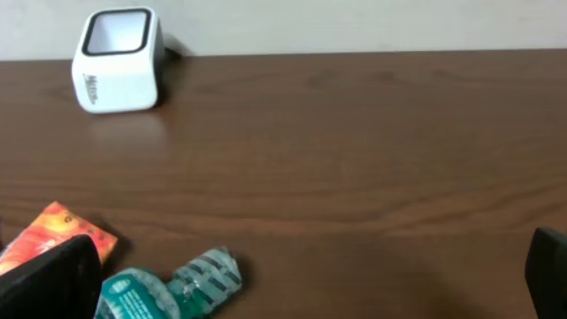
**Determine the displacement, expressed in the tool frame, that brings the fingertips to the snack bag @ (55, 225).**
16.4 cm to the left, 10.6 cm down and 14.6 cm forward

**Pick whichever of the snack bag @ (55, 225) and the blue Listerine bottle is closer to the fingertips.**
the blue Listerine bottle

